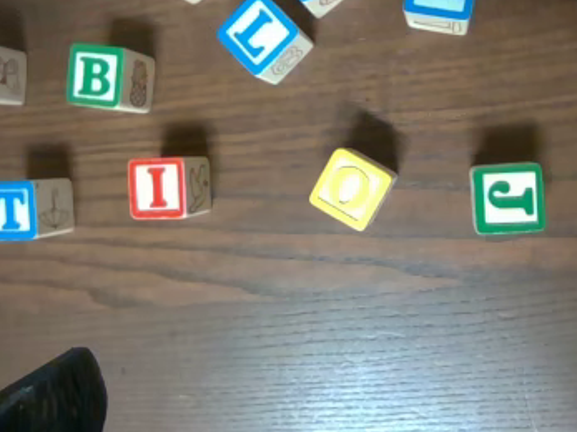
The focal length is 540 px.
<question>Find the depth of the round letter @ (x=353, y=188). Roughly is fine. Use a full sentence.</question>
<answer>From where the picture was taken, the round letter @ (x=353, y=188) is about 0.25 m away.</answer>
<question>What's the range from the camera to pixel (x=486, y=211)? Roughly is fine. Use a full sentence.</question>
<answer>The distance between the camera and pixel (x=486, y=211) comes out to 0.23 m.</answer>
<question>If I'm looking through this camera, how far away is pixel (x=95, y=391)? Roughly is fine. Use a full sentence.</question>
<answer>Pixel (x=95, y=391) sits 0.10 m from the camera.</answer>
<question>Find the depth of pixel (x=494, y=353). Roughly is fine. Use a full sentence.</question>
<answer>Pixel (x=494, y=353) has a depth from the camera of 0.27 m.</answer>
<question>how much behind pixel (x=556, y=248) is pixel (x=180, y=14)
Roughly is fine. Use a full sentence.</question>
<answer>Seen from the camera, pixel (x=180, y=14) lies further off than pixel (x=556, y=248) by about 0.04 m.</answer>
